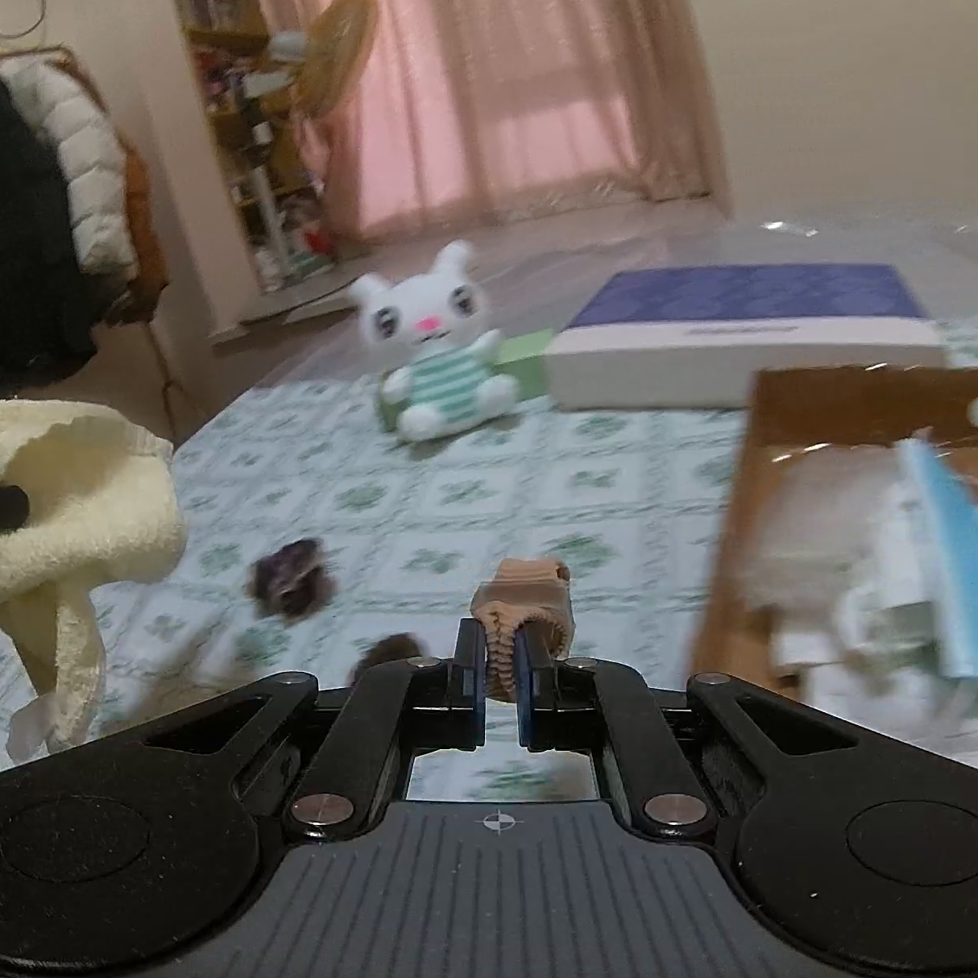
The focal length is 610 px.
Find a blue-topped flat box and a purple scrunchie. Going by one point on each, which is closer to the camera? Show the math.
Blue-topped flat box: pixel (742, 329), depth ≈ 47.1 cm
Purple scrunchie: pixel (291, 575), depth ≈ 37.1 cm
Compare the depths: 37.1 < 47.1
Closer to the camera: purple scrunchie
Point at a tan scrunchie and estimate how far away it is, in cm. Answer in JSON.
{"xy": [524, 591], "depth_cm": 15.7}
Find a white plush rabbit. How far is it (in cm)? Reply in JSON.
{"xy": [440, 362], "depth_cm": 53.6}
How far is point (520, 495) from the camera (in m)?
0.452
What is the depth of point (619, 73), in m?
1.564
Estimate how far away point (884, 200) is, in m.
1.004
